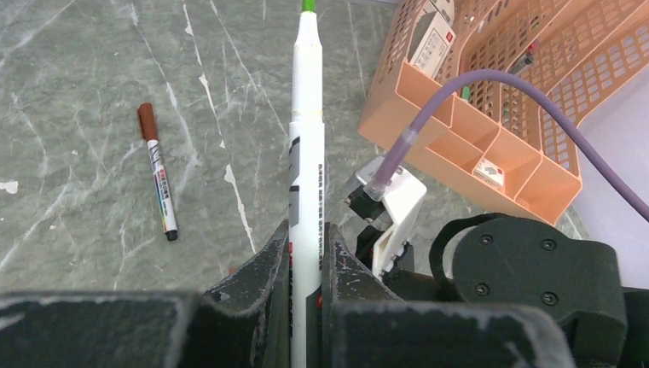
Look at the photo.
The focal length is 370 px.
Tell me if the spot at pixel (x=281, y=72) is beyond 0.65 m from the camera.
No.

